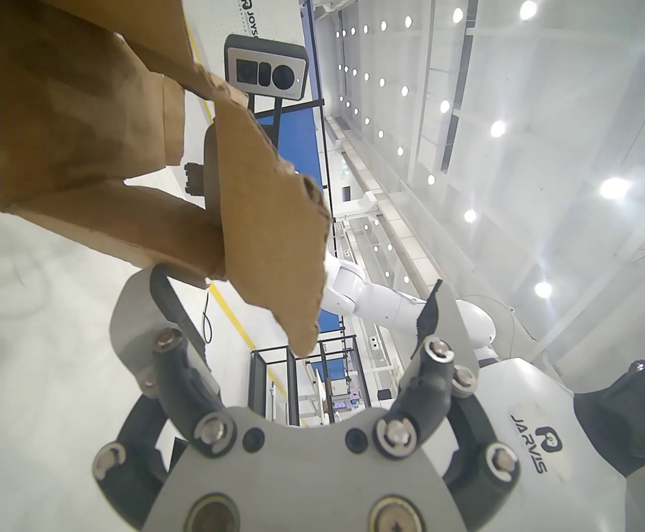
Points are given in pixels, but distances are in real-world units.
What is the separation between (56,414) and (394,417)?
27.9 centimetres

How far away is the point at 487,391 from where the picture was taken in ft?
1.171

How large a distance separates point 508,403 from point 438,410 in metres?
0.400

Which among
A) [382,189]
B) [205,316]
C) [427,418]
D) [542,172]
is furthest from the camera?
[382,189]

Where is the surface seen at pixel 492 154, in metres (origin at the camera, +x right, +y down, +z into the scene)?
(3.106, -1.960, 3.899)

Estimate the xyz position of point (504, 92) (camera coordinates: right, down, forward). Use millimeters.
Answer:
(3019, -2727, 3424)

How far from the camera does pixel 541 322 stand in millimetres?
3747

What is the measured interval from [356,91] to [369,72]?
79.3 cm

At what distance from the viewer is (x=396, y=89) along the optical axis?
5.493 meters

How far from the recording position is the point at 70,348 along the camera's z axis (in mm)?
213

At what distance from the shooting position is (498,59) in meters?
3.350

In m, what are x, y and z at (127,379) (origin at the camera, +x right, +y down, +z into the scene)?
(-0.216, 0.131, 0.277)

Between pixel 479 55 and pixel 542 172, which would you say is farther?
pixel 479 55

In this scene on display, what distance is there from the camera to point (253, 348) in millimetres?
2564

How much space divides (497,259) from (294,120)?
426.2 cm

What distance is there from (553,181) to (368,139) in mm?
4909

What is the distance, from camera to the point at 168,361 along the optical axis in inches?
2.78

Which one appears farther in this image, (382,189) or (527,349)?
(382,189)

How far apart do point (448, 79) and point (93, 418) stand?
20.196 ft

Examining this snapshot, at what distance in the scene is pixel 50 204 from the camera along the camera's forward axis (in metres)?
0.078

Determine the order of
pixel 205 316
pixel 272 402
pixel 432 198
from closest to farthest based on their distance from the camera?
pixel 205 316 < pixel 272 402 < pixel 432 198

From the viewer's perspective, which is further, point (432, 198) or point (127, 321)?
point (432, 198)

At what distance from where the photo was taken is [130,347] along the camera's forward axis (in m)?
0.074
